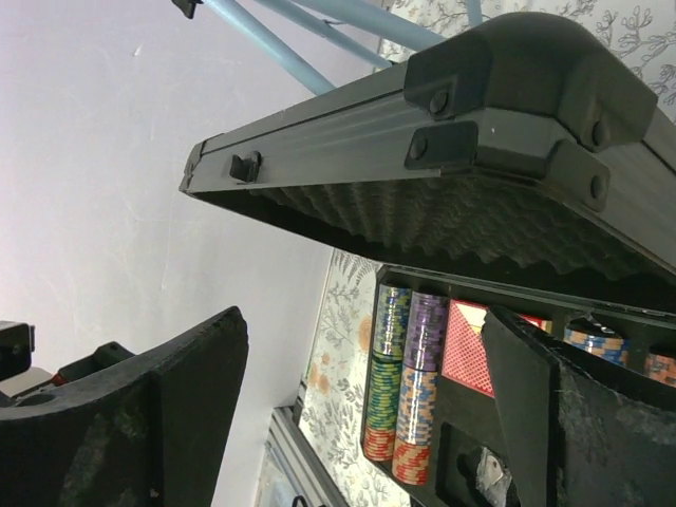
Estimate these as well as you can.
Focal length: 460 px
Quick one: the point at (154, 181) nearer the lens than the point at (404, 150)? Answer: No.
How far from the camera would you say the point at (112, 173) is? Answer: Roughly 22.8in.
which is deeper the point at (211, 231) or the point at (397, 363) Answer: The point at (211, 231).
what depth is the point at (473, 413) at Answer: Roughly 13.9in.
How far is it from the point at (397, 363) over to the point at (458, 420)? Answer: Roughly 3.4in.
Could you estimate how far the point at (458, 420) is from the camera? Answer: Roughly 14.5in.
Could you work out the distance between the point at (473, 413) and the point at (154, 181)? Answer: Roughly 18.8in.
